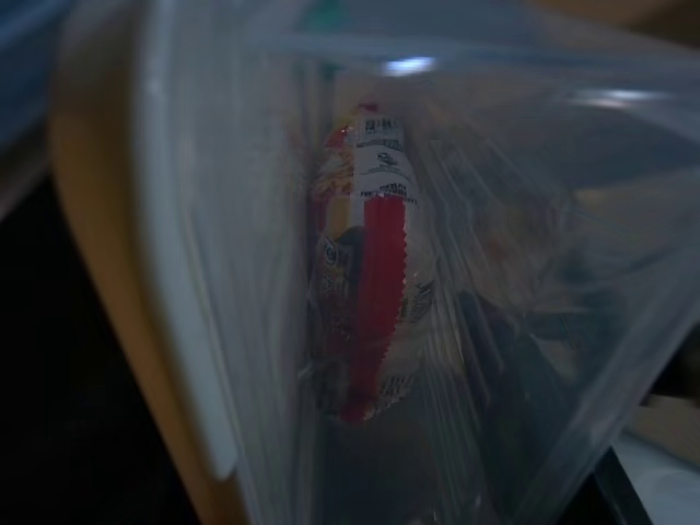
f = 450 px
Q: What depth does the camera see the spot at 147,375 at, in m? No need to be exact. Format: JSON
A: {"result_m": 0.09}
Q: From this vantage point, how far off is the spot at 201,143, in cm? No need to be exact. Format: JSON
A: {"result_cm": 12}
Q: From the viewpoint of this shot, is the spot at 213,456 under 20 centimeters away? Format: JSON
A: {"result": true}
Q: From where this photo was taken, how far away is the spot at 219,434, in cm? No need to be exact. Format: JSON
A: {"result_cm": 9}
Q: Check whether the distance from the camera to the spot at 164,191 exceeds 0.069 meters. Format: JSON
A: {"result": true}
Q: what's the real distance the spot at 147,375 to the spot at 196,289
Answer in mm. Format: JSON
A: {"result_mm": 22}
